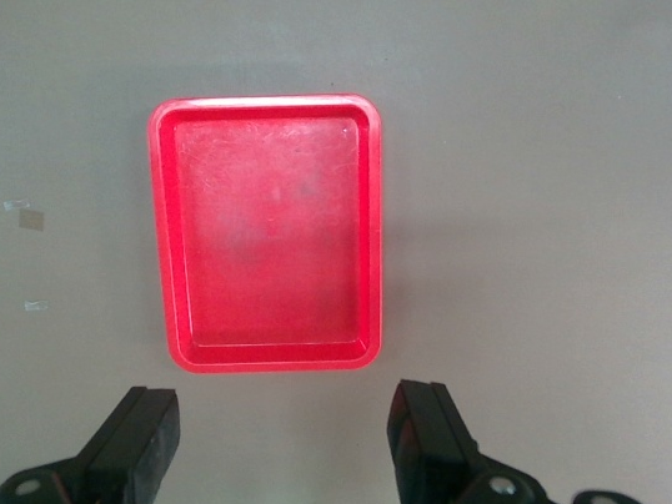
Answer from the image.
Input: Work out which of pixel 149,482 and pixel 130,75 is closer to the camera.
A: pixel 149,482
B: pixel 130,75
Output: A
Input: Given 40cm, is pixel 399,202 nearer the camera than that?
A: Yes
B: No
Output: B
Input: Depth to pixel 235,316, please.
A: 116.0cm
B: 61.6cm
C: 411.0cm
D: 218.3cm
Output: B
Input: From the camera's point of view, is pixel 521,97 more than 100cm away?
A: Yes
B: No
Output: B
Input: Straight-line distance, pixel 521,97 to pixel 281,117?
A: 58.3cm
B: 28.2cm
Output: B
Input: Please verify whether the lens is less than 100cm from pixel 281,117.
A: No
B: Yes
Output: B
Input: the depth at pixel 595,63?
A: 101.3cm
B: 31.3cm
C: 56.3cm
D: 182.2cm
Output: C
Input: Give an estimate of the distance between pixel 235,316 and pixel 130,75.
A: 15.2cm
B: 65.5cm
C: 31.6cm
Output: C
